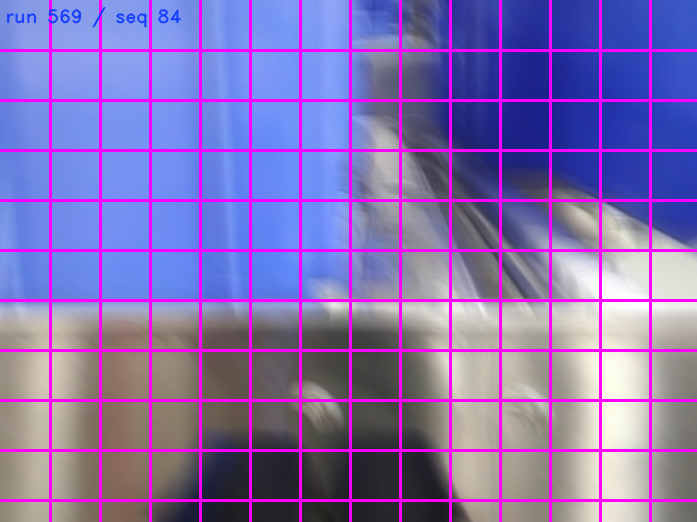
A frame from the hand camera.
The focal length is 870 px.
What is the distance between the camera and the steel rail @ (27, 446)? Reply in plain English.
Its depth is about 25.7 centimetres.
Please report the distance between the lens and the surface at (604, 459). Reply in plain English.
Around 25.0 centimetres.
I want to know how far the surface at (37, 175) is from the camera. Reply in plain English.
24.4 centimetres from the camera.
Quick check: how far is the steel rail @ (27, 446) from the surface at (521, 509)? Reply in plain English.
About 14.5 centimetres.
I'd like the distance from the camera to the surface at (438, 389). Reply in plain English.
About 24.7 centimetres.
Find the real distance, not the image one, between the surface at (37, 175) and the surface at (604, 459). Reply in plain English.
About 17.8 centimetres apart.
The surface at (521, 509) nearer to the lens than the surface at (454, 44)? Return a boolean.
True
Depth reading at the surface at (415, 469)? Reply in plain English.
The surface at (415, 469) sits about 10.4 centimetres away.
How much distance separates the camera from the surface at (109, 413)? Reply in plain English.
Maybe 25.9 centimetres.
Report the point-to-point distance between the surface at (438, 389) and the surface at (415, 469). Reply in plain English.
14.4 centimetres or so.
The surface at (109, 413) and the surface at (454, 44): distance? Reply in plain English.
The distance is about 73.0 centimetres.
